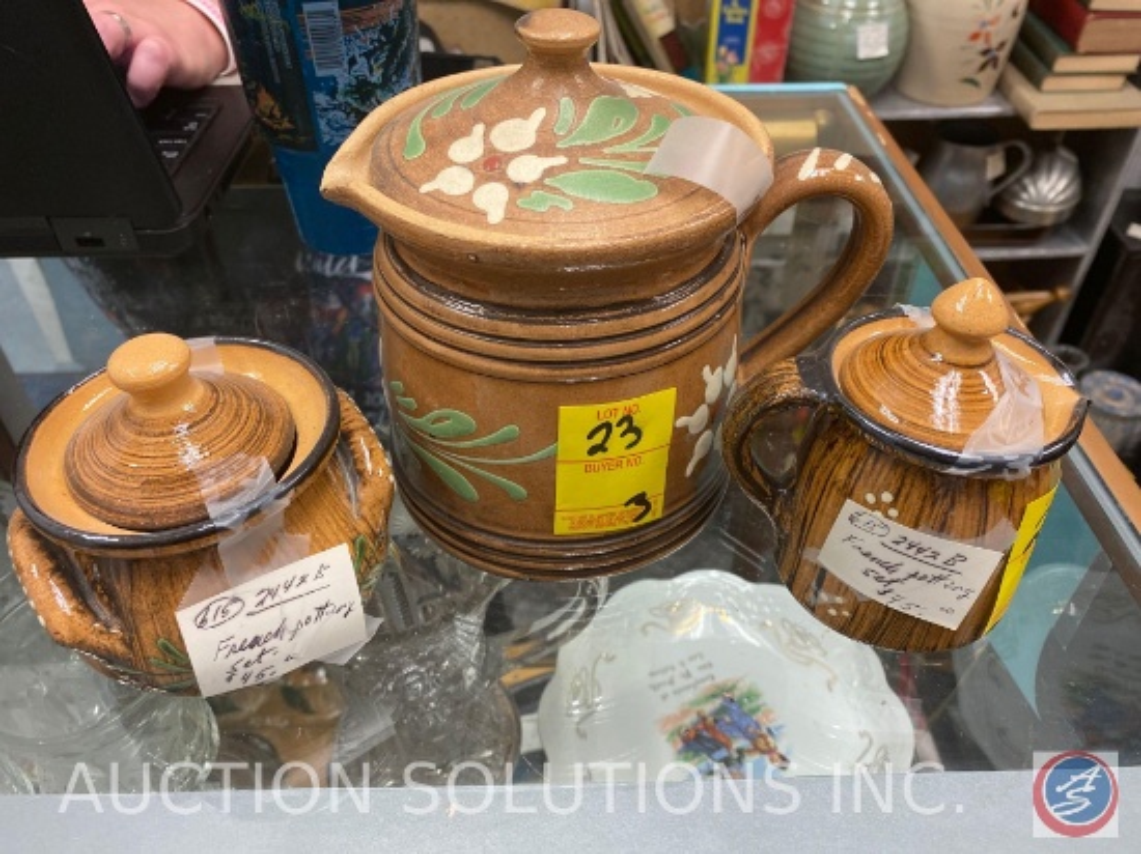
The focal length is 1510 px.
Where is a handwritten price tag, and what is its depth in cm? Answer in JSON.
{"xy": [274, 622], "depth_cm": 48.0}
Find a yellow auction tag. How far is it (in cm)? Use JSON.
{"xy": [613, 463], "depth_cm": 51.2}
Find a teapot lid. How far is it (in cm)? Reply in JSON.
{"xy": [538, 158], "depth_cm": 47.9}
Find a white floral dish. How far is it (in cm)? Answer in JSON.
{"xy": [716, 691], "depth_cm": 60.4}
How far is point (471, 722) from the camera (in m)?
0.578
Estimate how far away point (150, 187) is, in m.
0.565
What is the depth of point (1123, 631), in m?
0.558
